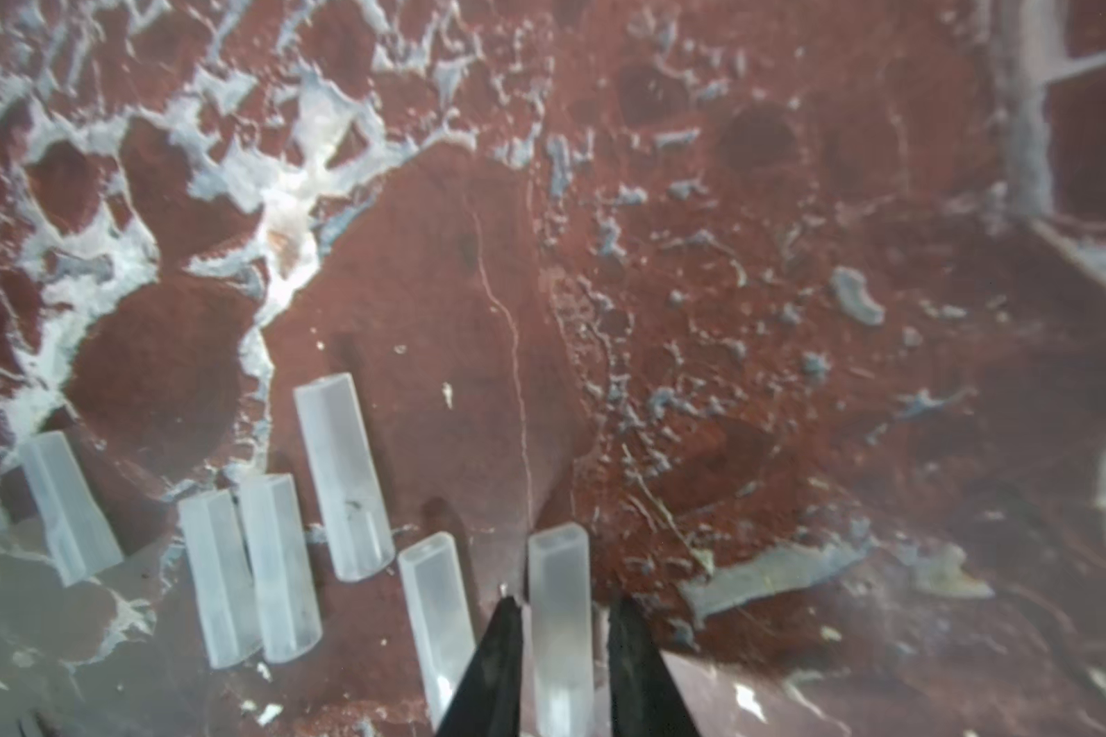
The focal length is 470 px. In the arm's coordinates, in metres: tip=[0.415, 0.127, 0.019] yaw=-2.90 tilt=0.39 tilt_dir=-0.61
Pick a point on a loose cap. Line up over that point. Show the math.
Loose cap: pixel (557, 638)
Going straight down, the gripper lands at: (564, 621)
Error right in the picture ≈ 0.000 m
Error up in the picture ≈ -0.002 m
Picture right, in the arm's axes = (cos(yaw), sin(yaw)) = (cos(-2.90), sin(-2.90)) = (-0.971, -0.239)
Picture up, in the arm's axes = (-sin(yaw), cos(yaw)) = (0.239, -0.971)
Move = error right × picture right + error up × picture up = 0.000 × (-0.971, -0.239) + (-0.002) × (0.239, -0.971) = (0.000, 0.002) m
New position = tip + move = (0.415, 0.127) + (0.000, 0.002) = (0.415, 0.129) m
Length of the move = √(0.000² + 0.002²) = 0.002 m
Lined up before the move (within 0.02 m)? 0.002 < 0.02, so yes
